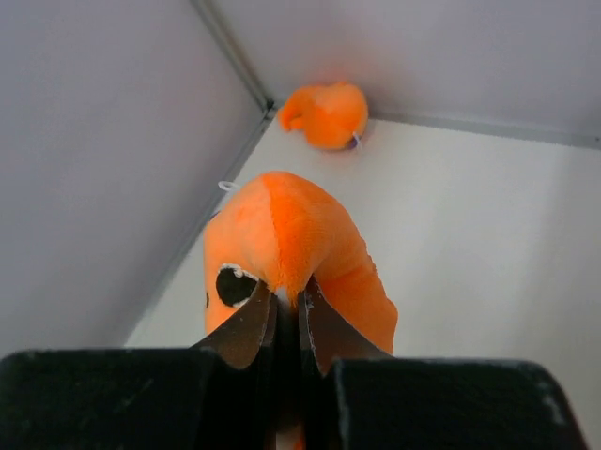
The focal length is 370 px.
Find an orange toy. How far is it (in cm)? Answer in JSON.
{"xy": [331, 112], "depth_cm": 60.8}
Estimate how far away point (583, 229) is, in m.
0.46
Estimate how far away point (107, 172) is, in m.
0.61
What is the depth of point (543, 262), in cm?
45.8
